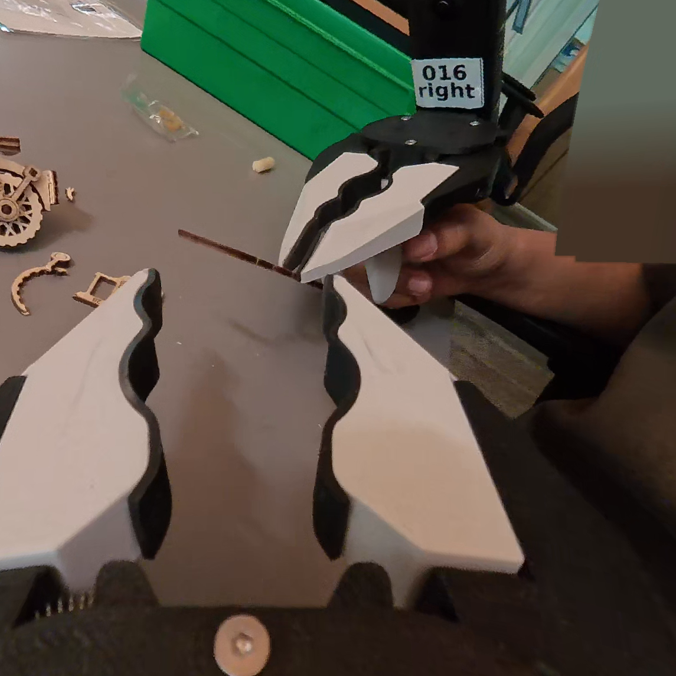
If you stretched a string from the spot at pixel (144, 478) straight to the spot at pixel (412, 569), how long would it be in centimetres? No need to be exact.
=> 4
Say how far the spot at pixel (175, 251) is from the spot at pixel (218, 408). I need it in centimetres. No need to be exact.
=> 11
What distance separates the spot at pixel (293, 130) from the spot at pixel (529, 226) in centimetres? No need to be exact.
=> 377
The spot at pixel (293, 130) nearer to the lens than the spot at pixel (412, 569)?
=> No.
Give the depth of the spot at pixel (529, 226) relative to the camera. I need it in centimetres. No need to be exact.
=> 389
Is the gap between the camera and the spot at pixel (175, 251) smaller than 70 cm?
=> Yes.
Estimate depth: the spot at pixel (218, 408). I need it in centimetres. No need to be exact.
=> 21
